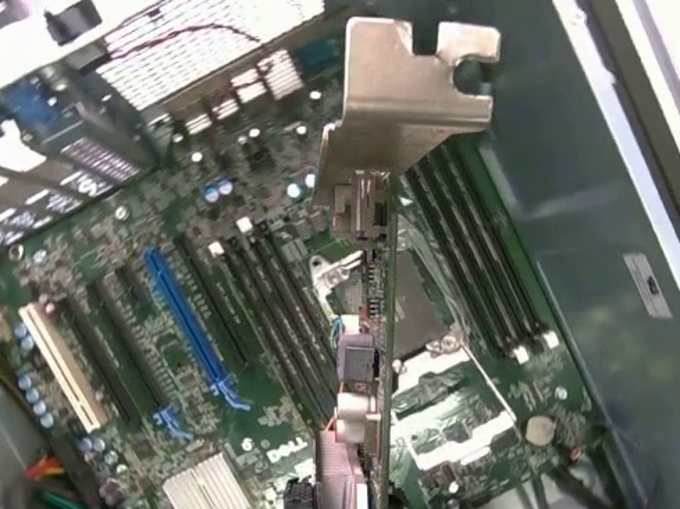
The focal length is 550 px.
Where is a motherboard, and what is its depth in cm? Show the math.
Location: (177, 345)
Opposite edges: (77, 452), (507, 222)
Apparent span = √((507 - 77)² + (452 - 222)²) = 488 px
Actual span ≈ 30.6 cm
Distance from the camera = focal length × actual span / apparent span = 550 × 30.6 / 488 = 34.5 cm
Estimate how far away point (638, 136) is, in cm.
19.0
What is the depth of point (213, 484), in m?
0.349
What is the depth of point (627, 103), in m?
0.189
